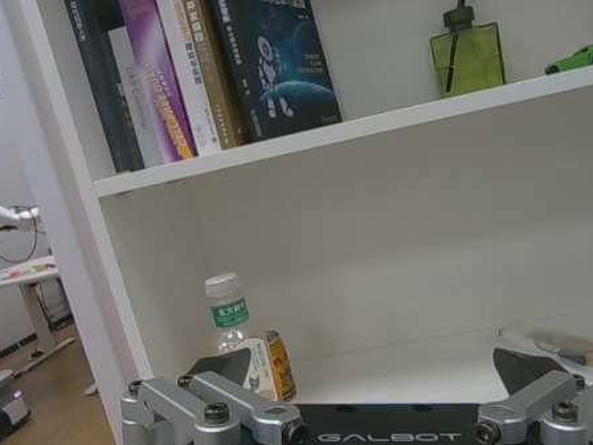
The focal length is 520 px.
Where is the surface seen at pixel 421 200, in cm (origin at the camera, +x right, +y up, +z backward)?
(18.3, 3.2, -74.5)

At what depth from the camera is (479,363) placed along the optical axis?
658 millimetres

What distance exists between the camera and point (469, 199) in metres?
0.73

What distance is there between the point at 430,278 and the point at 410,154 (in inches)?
7.39

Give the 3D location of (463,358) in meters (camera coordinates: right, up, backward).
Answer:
(0.229, -0.185, -0.686)

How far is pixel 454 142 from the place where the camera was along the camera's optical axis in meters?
0.72

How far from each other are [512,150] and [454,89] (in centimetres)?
15.2

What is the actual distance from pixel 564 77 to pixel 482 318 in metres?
0.40

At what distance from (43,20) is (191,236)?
33.9cm

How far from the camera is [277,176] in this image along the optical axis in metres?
0.78

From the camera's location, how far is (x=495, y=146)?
2.329 feet

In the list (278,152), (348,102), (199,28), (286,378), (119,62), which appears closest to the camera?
(278,152)

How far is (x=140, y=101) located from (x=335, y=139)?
11.01 inches

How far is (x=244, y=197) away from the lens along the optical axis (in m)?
0.80

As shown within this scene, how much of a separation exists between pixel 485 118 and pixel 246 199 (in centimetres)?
36.3

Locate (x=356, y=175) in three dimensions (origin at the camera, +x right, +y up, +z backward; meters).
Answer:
(0.089, 0.069, -0.758)

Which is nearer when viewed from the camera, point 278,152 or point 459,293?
point 278,152

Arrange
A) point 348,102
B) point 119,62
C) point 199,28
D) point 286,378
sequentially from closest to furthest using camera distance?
point 199,28 < point 119,62 < point 286,378 < point 348,102

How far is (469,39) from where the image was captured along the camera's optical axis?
66.0 centimetres

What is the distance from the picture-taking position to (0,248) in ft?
13.98

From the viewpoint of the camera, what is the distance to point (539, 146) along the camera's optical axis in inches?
27.46

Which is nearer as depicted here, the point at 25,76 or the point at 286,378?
the point at 286,378
